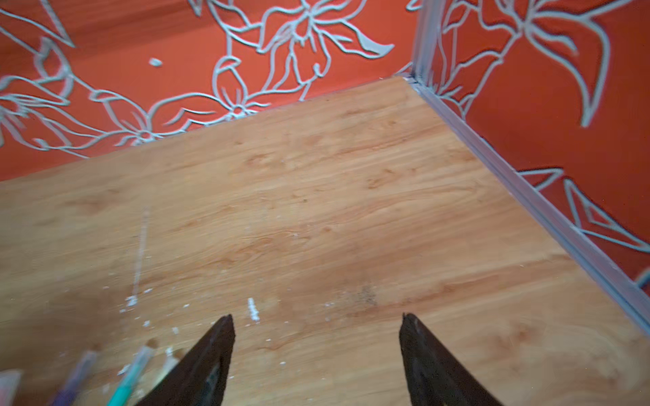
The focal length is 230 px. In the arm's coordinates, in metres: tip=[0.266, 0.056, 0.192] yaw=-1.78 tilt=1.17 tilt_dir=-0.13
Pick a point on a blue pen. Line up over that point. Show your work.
Blue pen: pixel (129, 381)
Spot straight below the gripper: (348, 369)
Error right in the picture: about -0.232 m
Error up in the picture: about -0.005 m
Picture right, in the arm's axes = (cos(yaw), sin(yaw)) = (cos(-1.78), sin(-1.78)) = (-0.208, -0.978)
Picture up, in the arm's axes = (-sin(yaw), cos(yaw)) = (0.978, -0.208)
Move = error right * picture right + error up * picture up = -0.232 * (-0.208, -0.978) + (-0.005) * (0.978, -0.208) = (0.043, 0.228) m
Goal = tip + move = (0.266, 0.056) + (0.043, 0.228) = (0.309, 0.284) m
Distance to move = sqrt(0.043^2 + 0.228^2) = 0.232 m
Lined up to begin with (within 0.02 m)? 0.232 >= 0.02, so no
